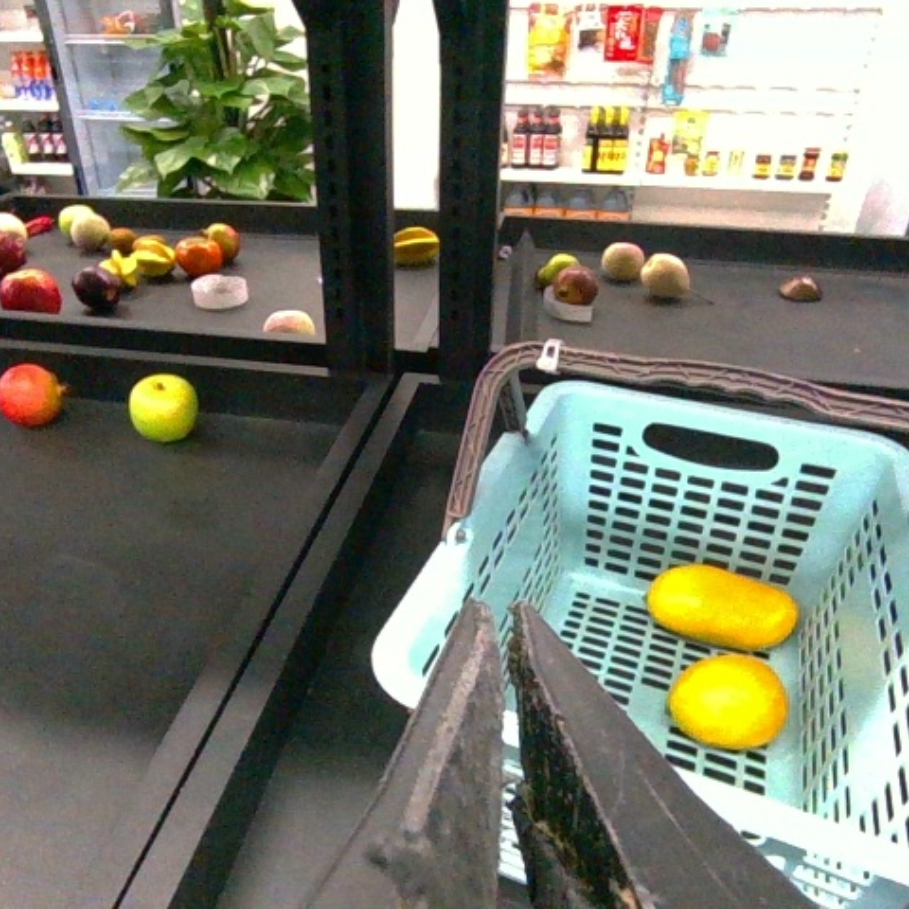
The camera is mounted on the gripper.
1. Width of the rounder yellow lemon please.
0.086 m
2. What is the depth value of the rounder yellow lemon?
0.544 m
3. Looking at this photo, what's the depth of the elongated yellow-orange mango?
0.616 m
4. Work out which of the light teal slotted plastic basket and the brown arched handle is closer to the camera.
the brown arched handle
